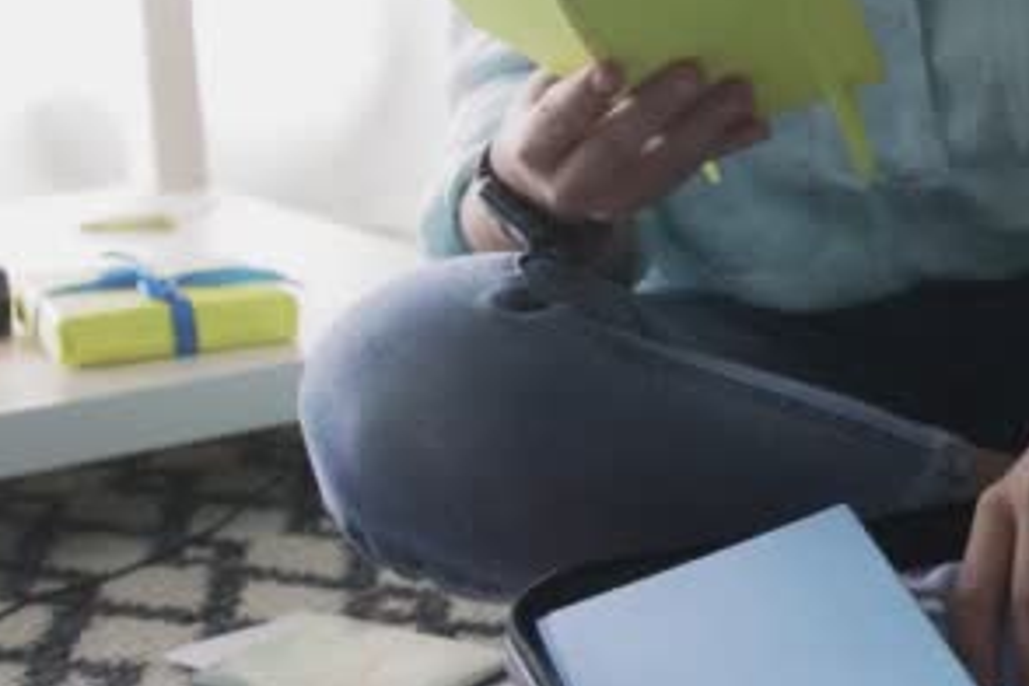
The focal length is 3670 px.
Q1. I'd like the distance from the camera to the gift box with ribbon. No need to be exact.
A1. 7 feet

Q2. What's the depth to the yellow notebook cover? No need to be exact.
A2. 5 feet

Q3. How much distance separates the camera from the blue jeans? No need to be exact.
A3. 6 feet

